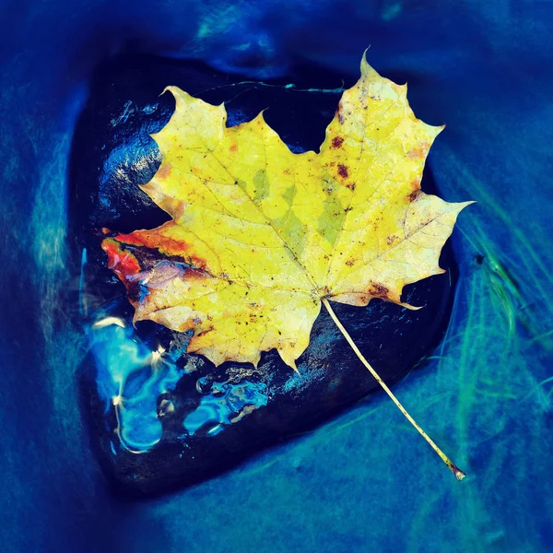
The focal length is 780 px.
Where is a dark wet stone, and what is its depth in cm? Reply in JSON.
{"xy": [173, 384], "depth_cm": 37.0}
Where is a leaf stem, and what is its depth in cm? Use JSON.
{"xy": [392, 397], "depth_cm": 33.0}
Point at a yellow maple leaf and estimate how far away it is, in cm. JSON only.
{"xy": [283, 222], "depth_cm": 31.9}
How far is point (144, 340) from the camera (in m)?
0.373
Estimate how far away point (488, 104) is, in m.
0.365
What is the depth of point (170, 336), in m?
0.368
